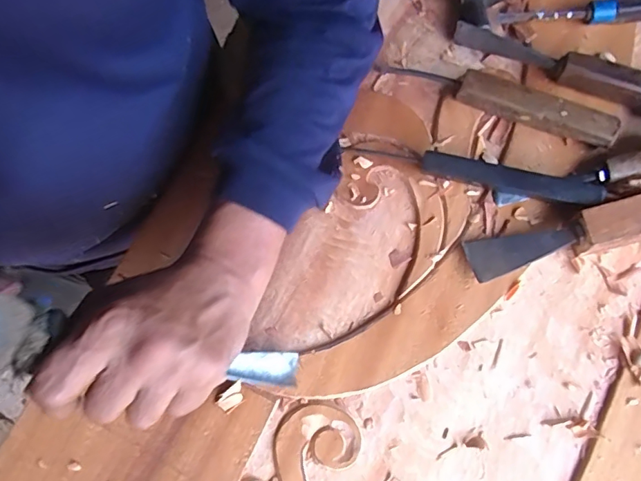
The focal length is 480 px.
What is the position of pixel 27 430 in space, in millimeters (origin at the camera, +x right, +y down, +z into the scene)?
(-226, 150, 367)

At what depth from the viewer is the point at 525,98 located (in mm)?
418

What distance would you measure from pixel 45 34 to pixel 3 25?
0.061ft

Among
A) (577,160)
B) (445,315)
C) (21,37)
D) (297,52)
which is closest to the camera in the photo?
(21,37)

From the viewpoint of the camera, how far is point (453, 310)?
0.385 meters

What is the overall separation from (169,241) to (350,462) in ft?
0.768

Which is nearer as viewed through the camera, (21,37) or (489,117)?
(21,37)

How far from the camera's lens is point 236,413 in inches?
14.40

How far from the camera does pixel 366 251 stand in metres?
0.410

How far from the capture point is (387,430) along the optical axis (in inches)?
14.14

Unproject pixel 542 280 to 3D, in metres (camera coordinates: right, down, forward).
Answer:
(0.189, 0.036, 0.396)

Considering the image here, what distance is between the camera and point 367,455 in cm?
35.3

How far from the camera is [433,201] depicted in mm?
420

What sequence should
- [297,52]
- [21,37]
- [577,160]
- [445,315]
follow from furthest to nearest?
[577,160]
[445,315]
[297,52]
[21,37]

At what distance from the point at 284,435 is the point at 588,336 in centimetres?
26.0

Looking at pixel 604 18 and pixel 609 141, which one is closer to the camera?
pixel 609 141

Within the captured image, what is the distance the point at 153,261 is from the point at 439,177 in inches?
9.98

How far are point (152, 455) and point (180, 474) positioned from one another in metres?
0.027

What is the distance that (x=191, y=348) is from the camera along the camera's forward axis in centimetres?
27.6

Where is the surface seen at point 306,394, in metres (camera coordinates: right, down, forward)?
(-0.010, 0.123, 0.365)

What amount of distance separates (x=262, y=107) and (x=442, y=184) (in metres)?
0.168

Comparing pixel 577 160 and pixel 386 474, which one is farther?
pixel 577 160

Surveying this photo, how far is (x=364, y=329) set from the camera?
0.386m
